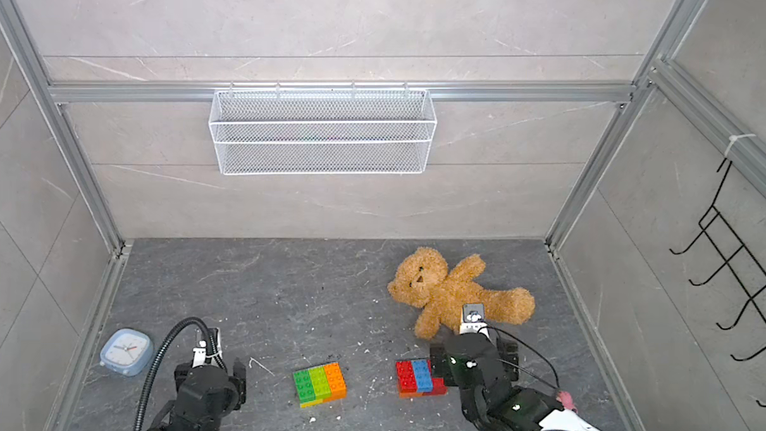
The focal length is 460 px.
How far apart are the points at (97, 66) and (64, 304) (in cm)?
50.5
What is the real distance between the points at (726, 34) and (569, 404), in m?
0.696
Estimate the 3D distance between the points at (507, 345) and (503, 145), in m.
0.521
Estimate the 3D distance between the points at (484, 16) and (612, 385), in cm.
81.4
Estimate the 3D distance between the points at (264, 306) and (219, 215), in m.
0.267
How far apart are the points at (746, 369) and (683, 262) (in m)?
0.215
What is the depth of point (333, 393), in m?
0.926
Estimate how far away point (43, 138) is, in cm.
96.4
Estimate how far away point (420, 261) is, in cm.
105.2
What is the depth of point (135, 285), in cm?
114.3
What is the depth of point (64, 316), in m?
1.039
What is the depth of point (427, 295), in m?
1.029
